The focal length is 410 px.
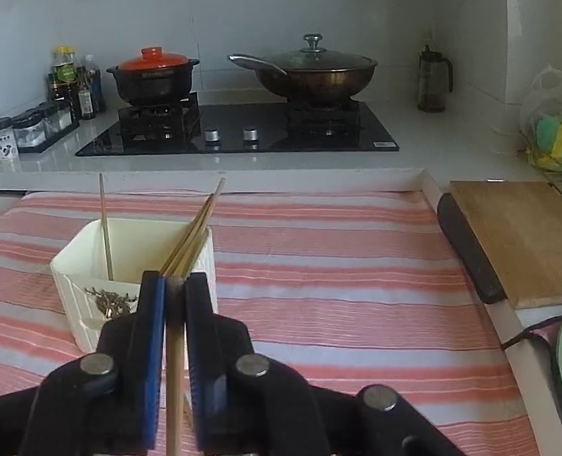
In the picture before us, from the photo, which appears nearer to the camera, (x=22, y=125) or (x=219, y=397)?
(x=219, y=397)

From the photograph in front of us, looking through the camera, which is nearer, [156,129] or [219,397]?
[219,397]

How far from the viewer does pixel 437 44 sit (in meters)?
1.143

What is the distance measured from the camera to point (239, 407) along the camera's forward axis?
73 millimetres

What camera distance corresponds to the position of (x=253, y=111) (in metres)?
1.156

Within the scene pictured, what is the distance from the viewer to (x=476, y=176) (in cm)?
73.9

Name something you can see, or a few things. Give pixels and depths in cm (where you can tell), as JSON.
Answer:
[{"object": "holder", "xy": [79, 285], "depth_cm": 38.2}, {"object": "cutting board", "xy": [527, 240]}, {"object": "chopstick", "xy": [173, 446]}]

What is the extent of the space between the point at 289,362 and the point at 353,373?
0.073 metres

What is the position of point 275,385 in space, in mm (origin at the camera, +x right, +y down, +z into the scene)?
(0, 29, 74)

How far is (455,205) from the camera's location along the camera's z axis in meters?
0.633

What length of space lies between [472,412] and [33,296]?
0.585 m

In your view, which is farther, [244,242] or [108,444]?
[244,242]

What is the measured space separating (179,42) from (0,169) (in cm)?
69.7

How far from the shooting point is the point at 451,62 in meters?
1.063

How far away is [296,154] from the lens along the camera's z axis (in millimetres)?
865

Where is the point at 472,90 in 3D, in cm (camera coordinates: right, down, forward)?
(52.3, -32.8, 95.9)

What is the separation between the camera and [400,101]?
126.3cm

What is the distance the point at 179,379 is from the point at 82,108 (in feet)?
4.217
